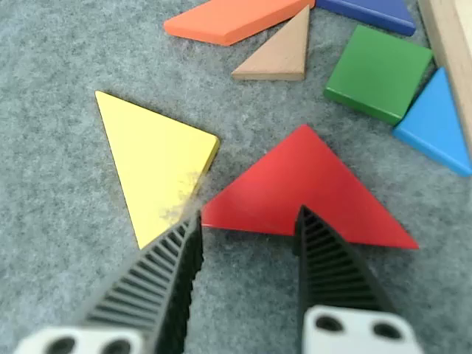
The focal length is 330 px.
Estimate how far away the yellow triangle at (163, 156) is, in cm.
13.7
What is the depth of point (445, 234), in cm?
13.1
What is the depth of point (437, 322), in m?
0.126
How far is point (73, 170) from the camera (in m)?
0.146
